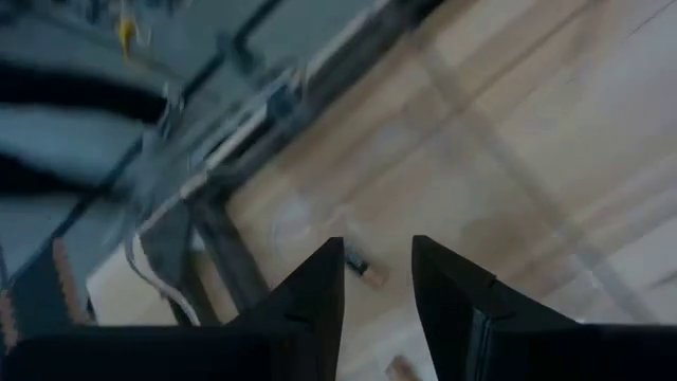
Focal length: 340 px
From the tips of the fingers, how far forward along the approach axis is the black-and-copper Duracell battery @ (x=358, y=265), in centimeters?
roughly 10.2 centimeters

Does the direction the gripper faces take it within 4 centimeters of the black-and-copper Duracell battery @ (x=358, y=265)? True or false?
false

